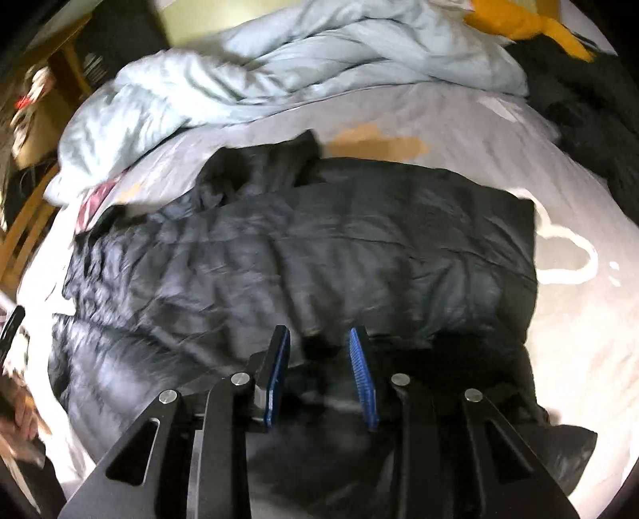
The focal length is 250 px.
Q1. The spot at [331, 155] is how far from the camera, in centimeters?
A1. 29.9cm from the camera.

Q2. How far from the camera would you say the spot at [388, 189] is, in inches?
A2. The camera is 6.7in from the spot at [388, 189].

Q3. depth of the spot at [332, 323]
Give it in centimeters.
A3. Depth: 15.2cm.

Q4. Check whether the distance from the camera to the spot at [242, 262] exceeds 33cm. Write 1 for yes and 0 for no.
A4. 0

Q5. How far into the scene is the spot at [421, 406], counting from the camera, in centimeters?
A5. Somewhere near 6.2cm.

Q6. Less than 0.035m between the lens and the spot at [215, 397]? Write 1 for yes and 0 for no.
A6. 0

